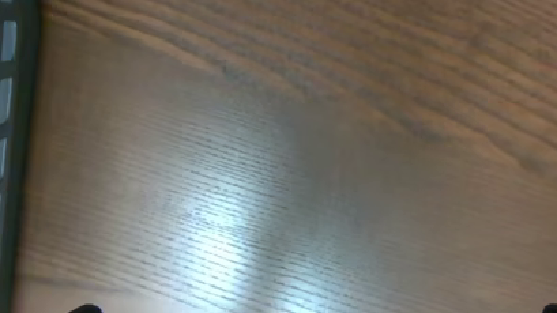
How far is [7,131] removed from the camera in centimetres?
28.0

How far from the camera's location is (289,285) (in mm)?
337

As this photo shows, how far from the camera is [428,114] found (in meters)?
0.300

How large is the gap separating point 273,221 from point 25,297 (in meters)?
0.198

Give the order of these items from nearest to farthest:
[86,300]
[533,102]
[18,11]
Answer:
1. [18,11]
2. [533,102]
3. [86,300]

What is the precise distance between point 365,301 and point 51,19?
294 millimetres

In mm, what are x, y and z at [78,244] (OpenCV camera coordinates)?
(-145, 64, 331)

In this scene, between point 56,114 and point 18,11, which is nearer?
point 18,11

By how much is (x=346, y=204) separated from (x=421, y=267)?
80 millimetres

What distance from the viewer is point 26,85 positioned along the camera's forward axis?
29.4cm

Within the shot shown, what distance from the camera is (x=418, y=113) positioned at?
11.80 inches

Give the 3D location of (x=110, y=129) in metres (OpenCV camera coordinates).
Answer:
(-0.112, -0.017, 0.308)

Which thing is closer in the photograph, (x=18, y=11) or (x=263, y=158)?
(x=18, y=11)

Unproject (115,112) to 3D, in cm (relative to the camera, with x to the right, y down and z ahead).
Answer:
(-10.8, -2.9, 30.5)

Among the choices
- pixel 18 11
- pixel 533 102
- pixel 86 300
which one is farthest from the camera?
pixel 86 300

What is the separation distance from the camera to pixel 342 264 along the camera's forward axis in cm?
33.1

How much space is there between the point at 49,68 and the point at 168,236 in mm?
136

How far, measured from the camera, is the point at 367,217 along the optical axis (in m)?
0.321

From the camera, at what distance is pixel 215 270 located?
1.098ft

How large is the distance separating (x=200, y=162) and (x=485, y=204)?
0.210 m

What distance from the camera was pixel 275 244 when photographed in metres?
0.328

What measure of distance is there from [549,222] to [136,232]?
1.016ft

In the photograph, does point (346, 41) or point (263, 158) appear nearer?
point (346, 41)
